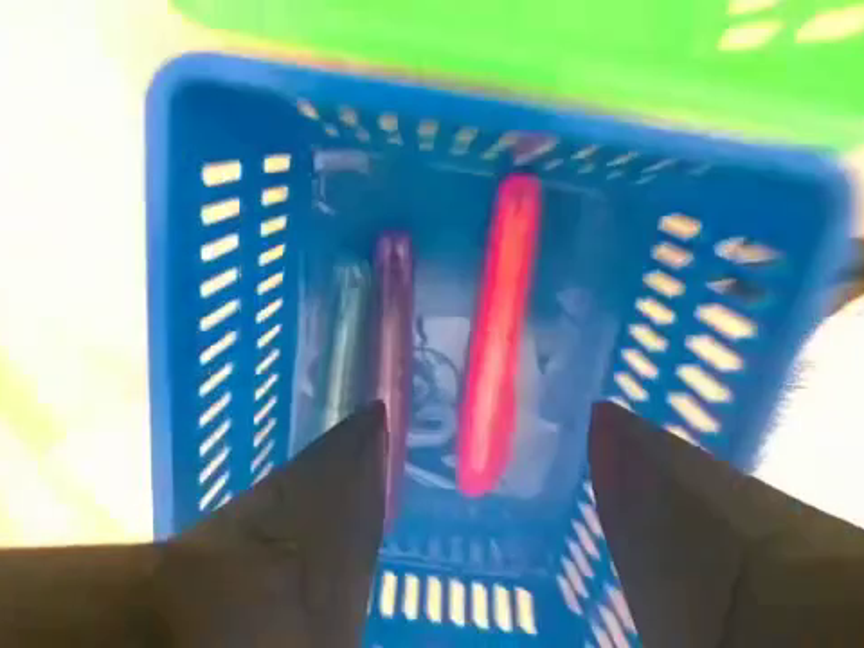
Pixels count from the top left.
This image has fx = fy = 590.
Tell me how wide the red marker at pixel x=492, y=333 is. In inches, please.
0.5 inches
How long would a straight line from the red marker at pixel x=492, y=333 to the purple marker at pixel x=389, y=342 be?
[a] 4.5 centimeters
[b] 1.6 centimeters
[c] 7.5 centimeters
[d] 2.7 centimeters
[d]
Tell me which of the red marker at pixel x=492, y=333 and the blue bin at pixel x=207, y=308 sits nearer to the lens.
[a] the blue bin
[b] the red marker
[a]
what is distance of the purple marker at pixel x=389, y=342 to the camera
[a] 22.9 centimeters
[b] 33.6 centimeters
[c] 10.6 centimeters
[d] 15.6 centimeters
[d]
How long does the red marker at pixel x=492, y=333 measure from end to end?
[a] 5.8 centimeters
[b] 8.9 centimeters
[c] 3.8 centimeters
[b]
